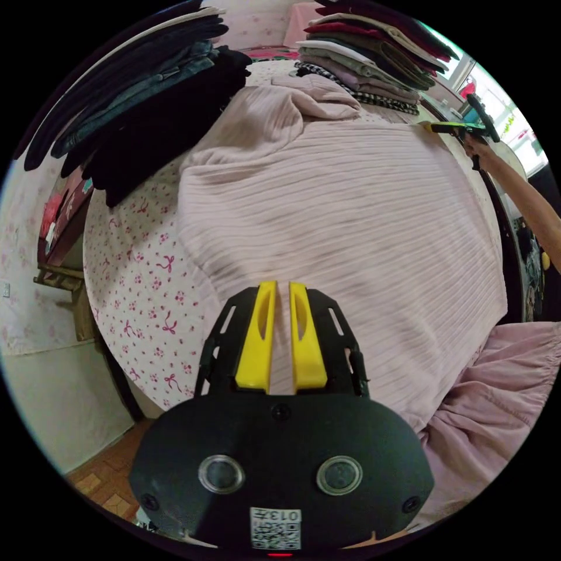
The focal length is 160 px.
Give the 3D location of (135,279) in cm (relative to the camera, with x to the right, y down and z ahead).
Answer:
(-25.3, -1.1, 21.7)

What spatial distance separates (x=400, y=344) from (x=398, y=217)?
0.19 meters

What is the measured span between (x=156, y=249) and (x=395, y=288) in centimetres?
37.1

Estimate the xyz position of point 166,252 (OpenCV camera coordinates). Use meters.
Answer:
(-0.183, -0.052, 0.220)

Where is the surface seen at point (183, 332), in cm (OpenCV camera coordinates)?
(-14.5, 6.9, 20.9)

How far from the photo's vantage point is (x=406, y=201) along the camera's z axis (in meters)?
0.20

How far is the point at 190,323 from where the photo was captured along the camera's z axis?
0.21 metres

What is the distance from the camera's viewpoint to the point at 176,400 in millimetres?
200

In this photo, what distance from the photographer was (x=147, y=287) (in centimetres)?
21.5

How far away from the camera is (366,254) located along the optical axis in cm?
20.4

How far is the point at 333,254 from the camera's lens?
8.03 inches

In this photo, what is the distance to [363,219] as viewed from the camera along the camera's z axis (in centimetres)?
20.9

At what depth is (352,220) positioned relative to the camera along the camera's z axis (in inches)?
8.21

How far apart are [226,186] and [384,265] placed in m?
0.25

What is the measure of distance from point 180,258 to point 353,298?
25.2 cm

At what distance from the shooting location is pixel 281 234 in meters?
0.21

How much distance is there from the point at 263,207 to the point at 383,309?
21.4cm

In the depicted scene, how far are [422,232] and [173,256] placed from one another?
399mm
